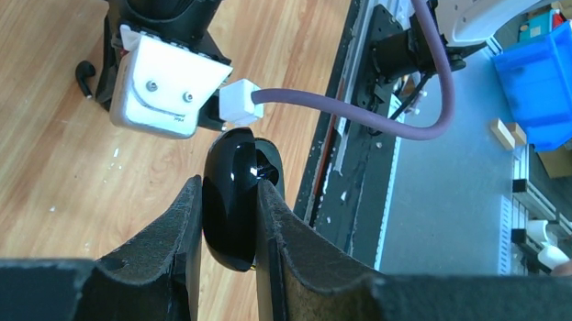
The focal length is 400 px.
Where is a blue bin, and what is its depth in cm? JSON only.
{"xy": [540, 67], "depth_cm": 79.9}
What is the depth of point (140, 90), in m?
0.190
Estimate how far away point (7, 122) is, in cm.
30.8
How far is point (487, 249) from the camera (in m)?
0.706
